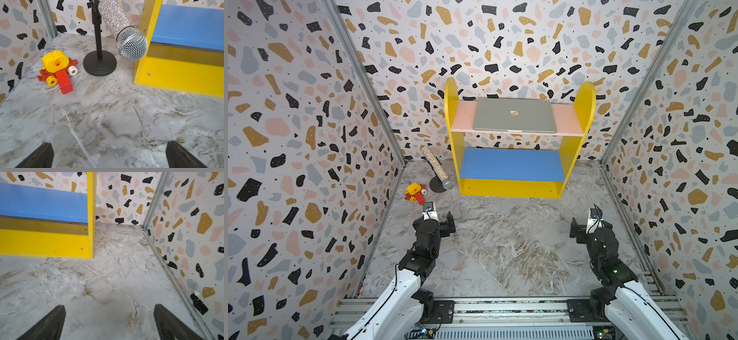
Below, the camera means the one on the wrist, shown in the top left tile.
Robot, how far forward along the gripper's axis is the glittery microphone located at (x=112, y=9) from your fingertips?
The glittery microphone located at (x=112, y=9) is 174mm ahead.
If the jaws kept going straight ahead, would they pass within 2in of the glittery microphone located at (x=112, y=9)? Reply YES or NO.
NO
